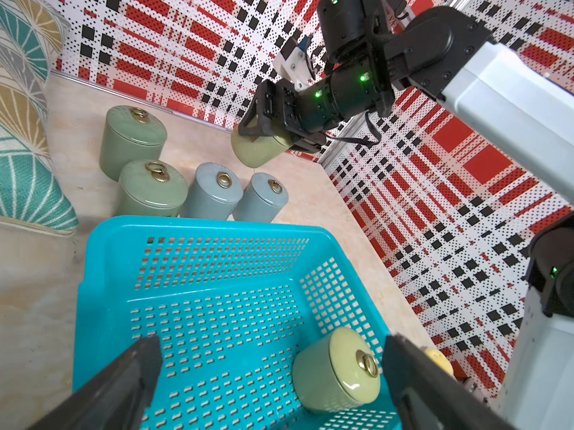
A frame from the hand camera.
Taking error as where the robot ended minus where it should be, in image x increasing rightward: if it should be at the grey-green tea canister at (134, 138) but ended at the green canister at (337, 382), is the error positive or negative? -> positive
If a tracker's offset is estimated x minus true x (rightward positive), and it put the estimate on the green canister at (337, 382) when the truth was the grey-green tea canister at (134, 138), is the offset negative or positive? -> positive
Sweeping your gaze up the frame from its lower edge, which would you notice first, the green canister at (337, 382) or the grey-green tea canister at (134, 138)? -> the green canister
